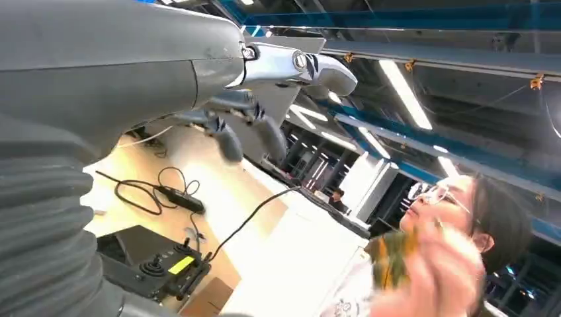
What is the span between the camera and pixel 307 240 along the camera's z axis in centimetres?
45.5

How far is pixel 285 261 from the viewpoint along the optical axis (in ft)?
1.459

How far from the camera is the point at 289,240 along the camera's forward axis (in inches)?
17.12

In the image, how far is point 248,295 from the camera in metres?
0.425

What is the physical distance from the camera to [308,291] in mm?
495

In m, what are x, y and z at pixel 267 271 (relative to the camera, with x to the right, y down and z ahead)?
(-0.017, 0.167, 0.431)

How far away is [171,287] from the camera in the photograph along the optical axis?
15.49 inches

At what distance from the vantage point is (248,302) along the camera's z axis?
0.429m

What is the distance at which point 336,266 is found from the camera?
513mm

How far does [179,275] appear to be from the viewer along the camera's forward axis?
0.426 meters
